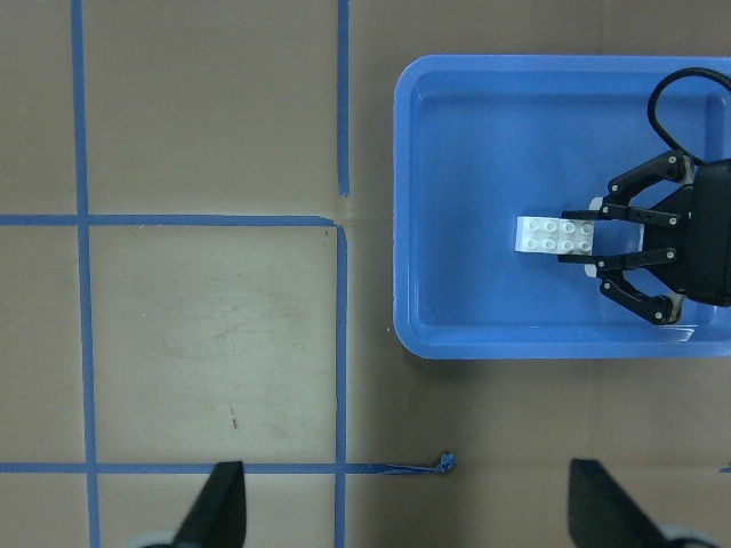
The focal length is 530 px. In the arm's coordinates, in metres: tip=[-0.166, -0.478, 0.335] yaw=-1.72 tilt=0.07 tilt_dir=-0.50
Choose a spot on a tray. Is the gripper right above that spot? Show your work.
Tray: at (403, 227)
Going straight down, the gripper lands at: (375, 321)
Offset right in the image ≈ 0.026 m
Offset up in the image ≈ 0.086 m
Image right, in the arm's axes = (cos(yaw), sin(yaw)) = (cos(-1.72), sin(-1.72)) = (-0.149, -0.989)
Image up, in the arm's axes = (-sin(yaw), cos(yaw)) = (0.989, -0.149)
Move = offset right · image right + offset up · image up = 0.026 · (-0.149, -0.989) + 0.086 · (0.989, -0.149) = (0.081, -0.039) m
New position = tip + move = (-0.166, -0.478) + (0.081, -0.039) = (-0.085, -0.517) m
Length of the move = √(0.081² + (-0.039)²) = 0.090 m
Lined up (within 0.02 m)? 0.090 ≥ 0.02, so no
